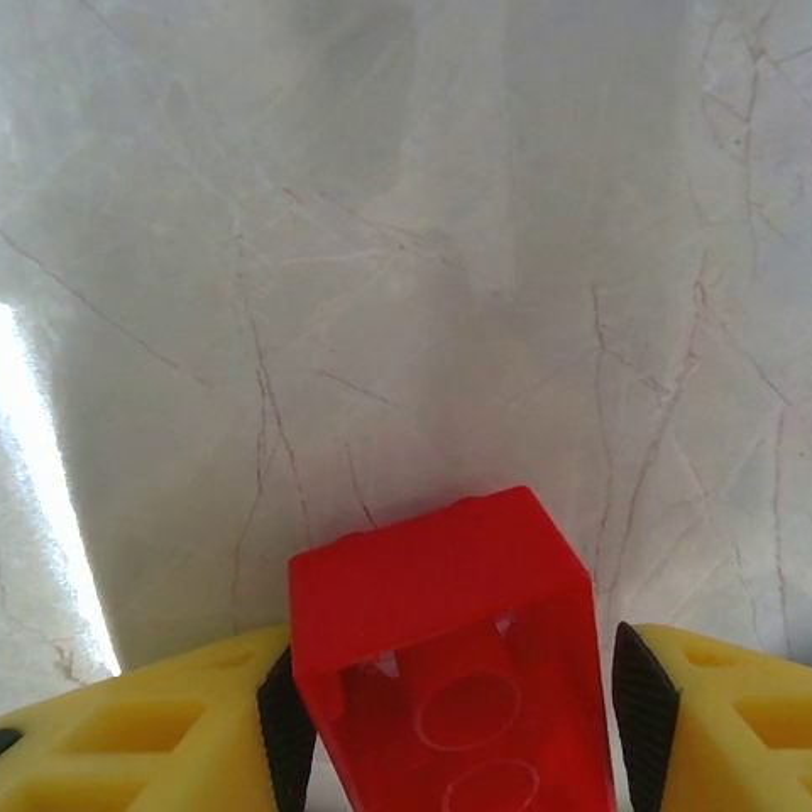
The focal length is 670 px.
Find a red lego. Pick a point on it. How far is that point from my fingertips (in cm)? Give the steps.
Where the fingertips would meet: pixel (467, 659), depth ~ 9.3 cm
Red lego: pixel (447, 658), depth ~ 7.2 cm
Ahead = object depth - fingertip depth = 7.2 - 9.3 = -2.1 cm
Right of the fingertips ~ -0.2 cm
Down from the fingertips ~ -0.8 cm
Straight-line distance = sqrt(ahead**2 + right**2 + down**2) = sqrt((-2.1)**2 + (-0.2)**2 + (-0.8)**2) = 2.3 cm
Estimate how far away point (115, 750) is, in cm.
6.7
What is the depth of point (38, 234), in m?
0.064
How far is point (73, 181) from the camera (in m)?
0.063
